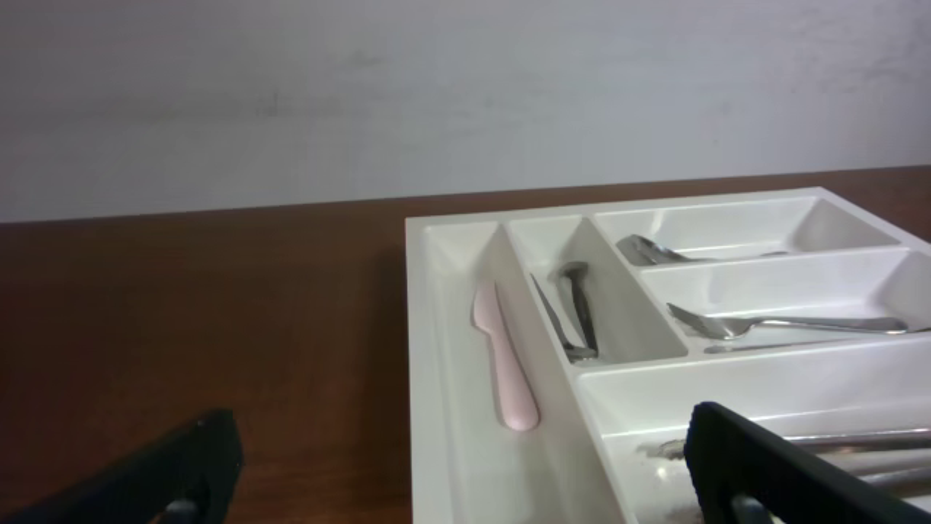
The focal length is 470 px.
Q: how far from the fork at <725, 328> are the gripper tips right now
A: 34.7 centimetres
